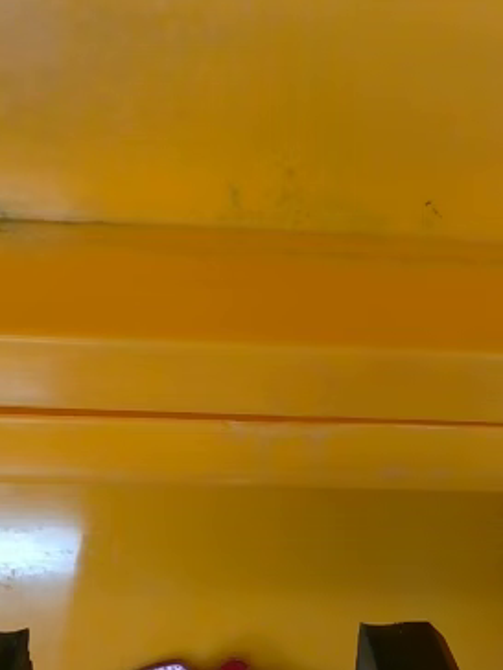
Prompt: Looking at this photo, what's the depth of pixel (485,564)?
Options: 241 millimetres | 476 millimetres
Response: 241 millimetres

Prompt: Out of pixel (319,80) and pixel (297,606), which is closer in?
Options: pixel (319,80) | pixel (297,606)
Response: pixel (319,80)

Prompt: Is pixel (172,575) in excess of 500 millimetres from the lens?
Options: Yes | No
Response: No

